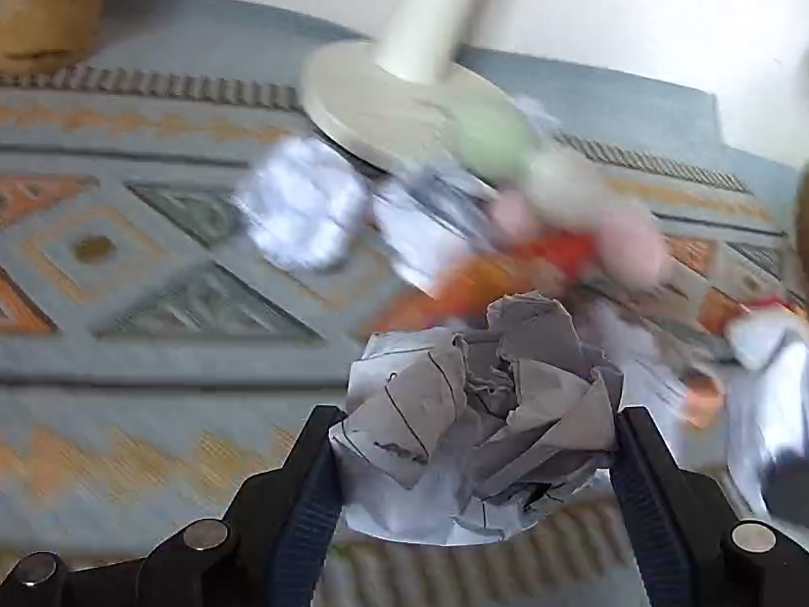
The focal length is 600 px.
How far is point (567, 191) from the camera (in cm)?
23.3
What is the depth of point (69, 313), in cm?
17.9
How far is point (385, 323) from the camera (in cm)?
24.0
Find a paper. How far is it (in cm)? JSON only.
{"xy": [469, 434], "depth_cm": 9.9}
